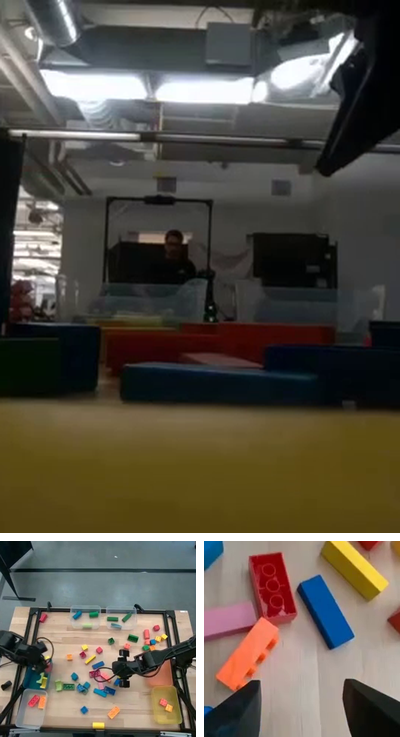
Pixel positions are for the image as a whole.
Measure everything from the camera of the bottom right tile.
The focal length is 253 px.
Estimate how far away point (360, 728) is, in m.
0.09
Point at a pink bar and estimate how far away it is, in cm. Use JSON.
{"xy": [213, 622], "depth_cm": 22.5}
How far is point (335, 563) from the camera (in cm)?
26.4
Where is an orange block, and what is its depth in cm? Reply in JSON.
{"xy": [248, 653], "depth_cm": 20.6}
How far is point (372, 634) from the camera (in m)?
0.26
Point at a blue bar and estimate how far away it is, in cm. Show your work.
Location: (325, 611)
Endpoints: (307, 580), (342, 643)
Apparent size = sqrt((342 - 307)**2 + (643 - 580)**2) = 72 px
Real size ~ 7.0 cm
Distance from the camera = focal length * real size / apparent size = 253 * 7.0 / 72 = 24.6 cm
